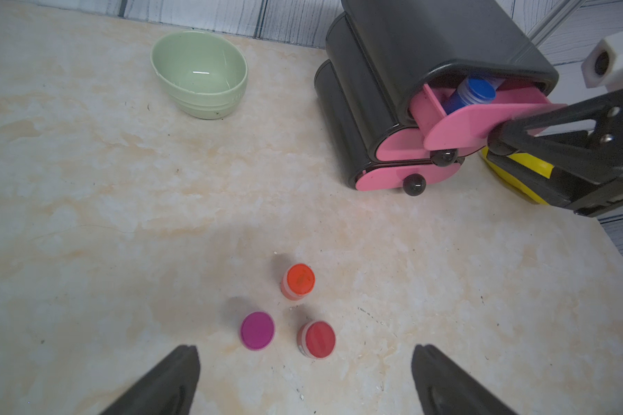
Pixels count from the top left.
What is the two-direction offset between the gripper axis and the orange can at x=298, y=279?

0.1 cm to the right, 7.2 cm down

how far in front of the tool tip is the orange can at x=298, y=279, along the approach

12.4 cm

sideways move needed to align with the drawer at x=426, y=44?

11.8 cm to the right

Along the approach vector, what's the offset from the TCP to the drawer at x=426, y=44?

19.5 cm

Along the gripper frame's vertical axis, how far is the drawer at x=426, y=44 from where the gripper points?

12.5 cm up

